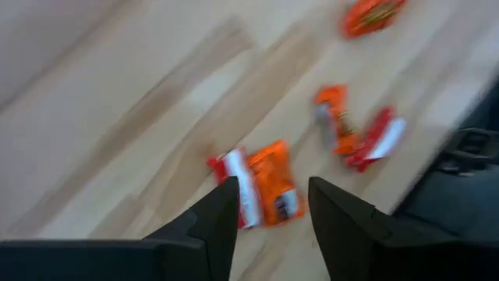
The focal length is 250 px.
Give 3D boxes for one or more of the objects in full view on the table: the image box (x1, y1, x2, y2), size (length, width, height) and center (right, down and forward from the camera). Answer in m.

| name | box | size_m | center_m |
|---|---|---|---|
| orange candy wrapper | [314, 84, 359, 155] | [0.073, 0.032, 0.018] | [0.089, -0.019, 0.260] |

